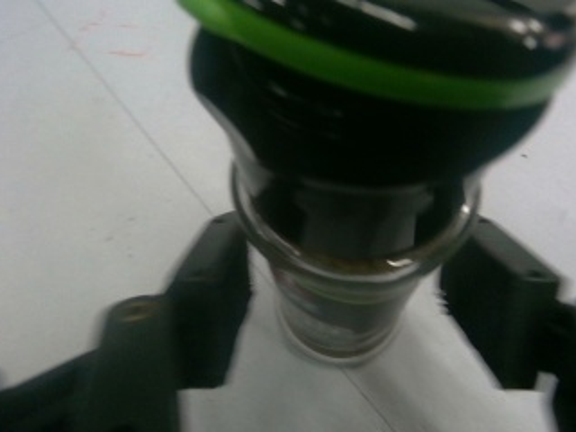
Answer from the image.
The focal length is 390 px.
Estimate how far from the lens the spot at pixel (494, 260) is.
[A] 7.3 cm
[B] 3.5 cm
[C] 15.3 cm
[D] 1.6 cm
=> [A] 7.3 cm
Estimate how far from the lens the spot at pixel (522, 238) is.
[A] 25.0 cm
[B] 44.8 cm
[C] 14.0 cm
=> [C] 14.0 cm
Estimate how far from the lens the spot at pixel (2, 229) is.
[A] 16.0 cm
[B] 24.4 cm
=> [A] 16.0 cm
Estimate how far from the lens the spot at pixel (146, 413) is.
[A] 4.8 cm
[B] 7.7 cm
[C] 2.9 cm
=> [A] 4.8 cm
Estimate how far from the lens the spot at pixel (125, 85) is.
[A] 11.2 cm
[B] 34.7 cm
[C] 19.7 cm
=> [C] 19.7 cm
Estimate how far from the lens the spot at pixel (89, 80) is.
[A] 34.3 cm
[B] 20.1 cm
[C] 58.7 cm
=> [B] 20.1 cm
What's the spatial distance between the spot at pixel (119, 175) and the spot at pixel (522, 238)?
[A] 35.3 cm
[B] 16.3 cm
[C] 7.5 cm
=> [B] 16.3 cm
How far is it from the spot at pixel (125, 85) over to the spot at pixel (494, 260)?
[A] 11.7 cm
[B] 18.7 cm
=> [B] 18.7 cm
